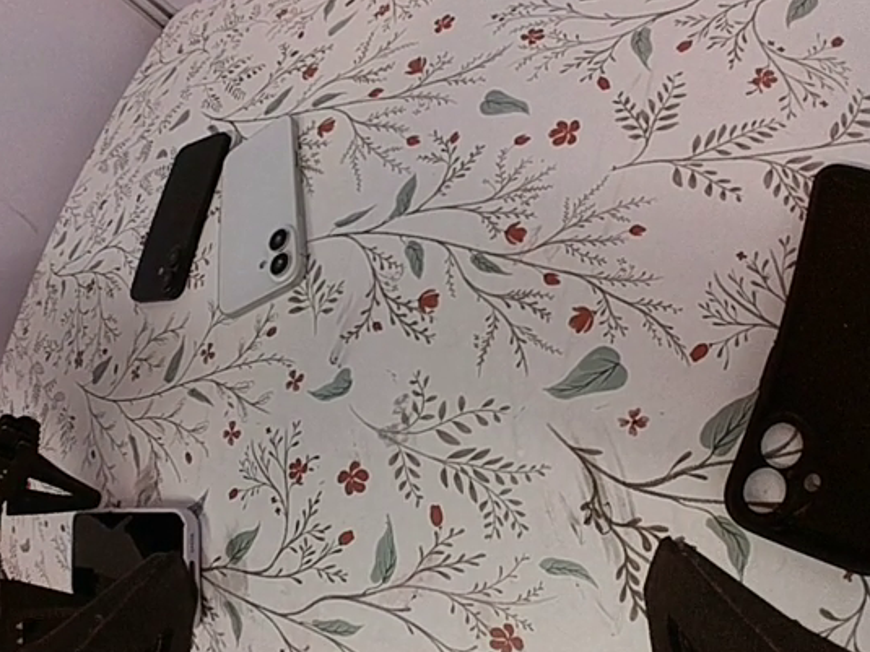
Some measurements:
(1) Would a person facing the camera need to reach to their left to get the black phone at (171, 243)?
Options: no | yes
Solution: no
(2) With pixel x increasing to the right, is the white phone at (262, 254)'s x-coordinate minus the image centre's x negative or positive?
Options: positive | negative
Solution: negative
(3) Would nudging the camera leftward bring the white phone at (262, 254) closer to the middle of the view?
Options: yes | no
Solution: yes
